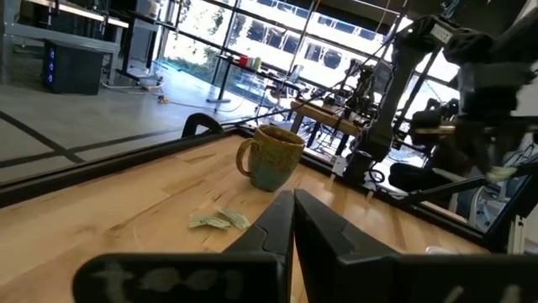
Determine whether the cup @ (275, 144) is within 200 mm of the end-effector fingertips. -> no
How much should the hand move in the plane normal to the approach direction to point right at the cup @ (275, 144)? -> left 3 mm; down 97 mm
